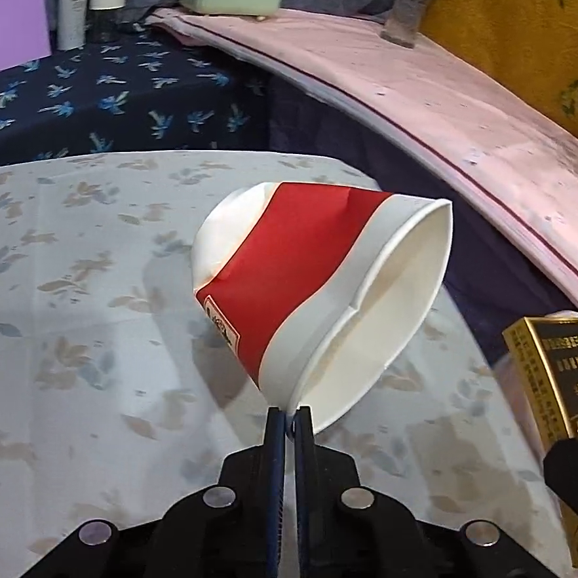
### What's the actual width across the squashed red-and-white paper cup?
It measures about 3.3 inches.

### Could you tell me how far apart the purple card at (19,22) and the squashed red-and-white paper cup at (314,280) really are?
About 32.1 inches apart.

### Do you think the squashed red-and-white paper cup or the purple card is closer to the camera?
It's the squashed red-and-white paper cup.

